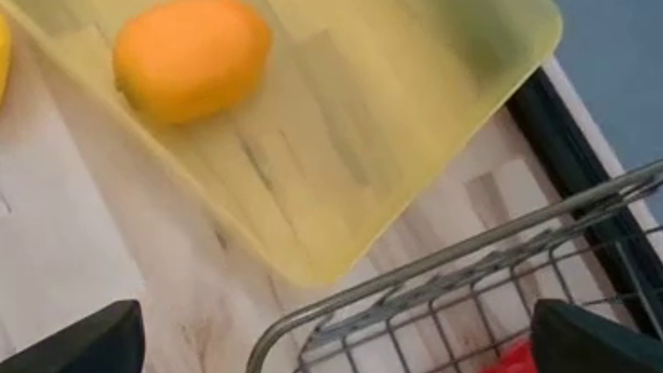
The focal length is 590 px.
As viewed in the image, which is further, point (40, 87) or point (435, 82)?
point (435, 82)

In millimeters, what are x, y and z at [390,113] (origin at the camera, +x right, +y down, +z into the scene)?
(32, -41, 341)

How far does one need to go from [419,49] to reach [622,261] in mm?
163

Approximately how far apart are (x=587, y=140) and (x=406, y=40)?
0.382ft

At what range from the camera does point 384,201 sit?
0.33 metres

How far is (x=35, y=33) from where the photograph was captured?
307 millimetres

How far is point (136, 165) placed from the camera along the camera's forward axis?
30.7 centimetres

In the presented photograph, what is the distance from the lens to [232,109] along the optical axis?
32.4 centimetres

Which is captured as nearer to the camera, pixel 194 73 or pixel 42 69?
pixel 194 73

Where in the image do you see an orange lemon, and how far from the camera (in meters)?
(191, 55), 0.272 meters

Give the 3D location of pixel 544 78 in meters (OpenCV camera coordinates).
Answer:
(0.120, -0.060, 0.348)

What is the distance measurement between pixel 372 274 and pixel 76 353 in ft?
0.81

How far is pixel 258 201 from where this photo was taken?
0.31 meters

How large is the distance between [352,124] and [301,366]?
0.14m

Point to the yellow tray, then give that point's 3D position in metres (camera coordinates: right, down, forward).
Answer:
(422, 100), at (0.051, -0.049, 0.346)

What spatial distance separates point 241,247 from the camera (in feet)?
1.00

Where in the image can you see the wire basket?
(459, 353)

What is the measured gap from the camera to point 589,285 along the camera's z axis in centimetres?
33.5

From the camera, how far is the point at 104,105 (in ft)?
1.02

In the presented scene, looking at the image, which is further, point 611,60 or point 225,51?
point 611,60
